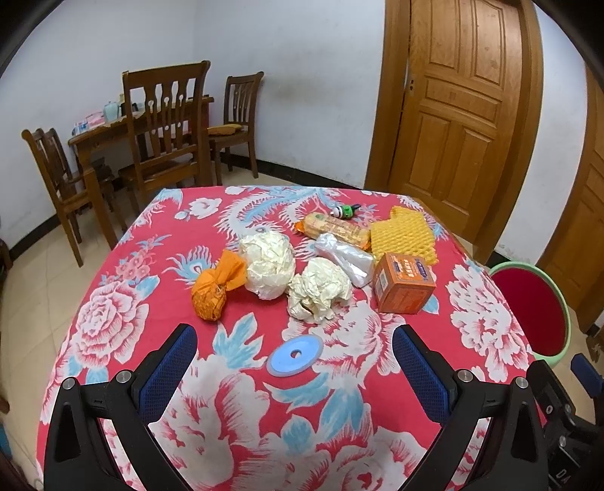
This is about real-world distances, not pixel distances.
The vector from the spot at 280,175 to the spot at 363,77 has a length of 106.5 centimetres.
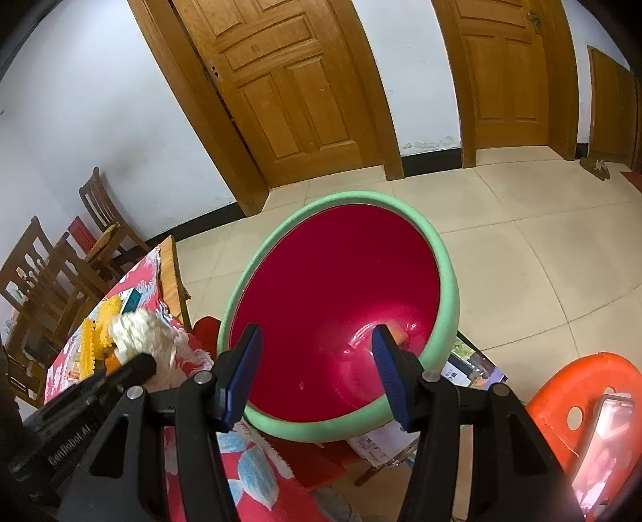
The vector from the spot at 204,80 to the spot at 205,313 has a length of 130.4 centimetres.
